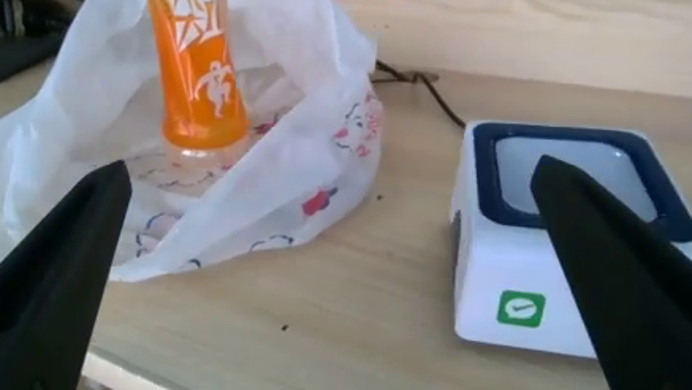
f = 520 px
1. Where along the depth axis is the white plastic shopping bag @ (46, 181), counting from the camera?
32.2 centimeters.
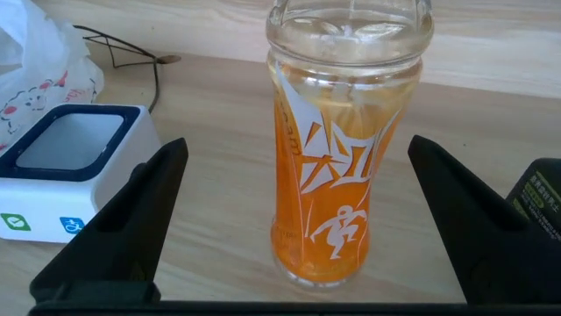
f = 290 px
2. Where along the depth axis is the point at (48, 32), counting from the camera?
36.6 centimeters.
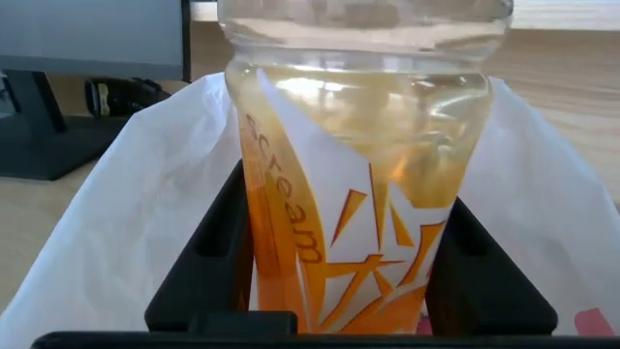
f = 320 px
3. Where along the depth axis is the bag @ (127, 213), counting from the camera?
14.8 centimeters.
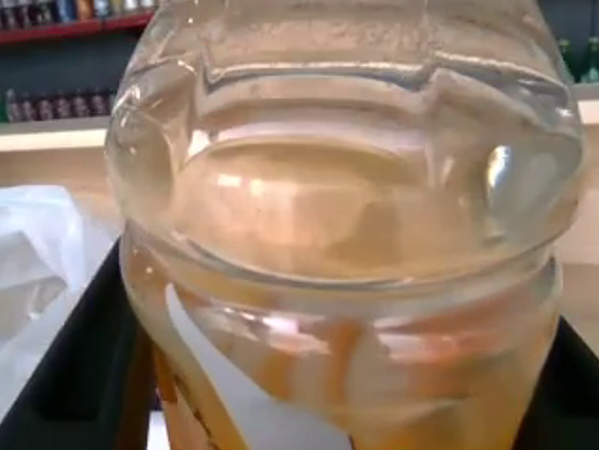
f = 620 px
4. Where along the depth axis is the point at (4, 97), counting from the camera?
244.9 centimeters.
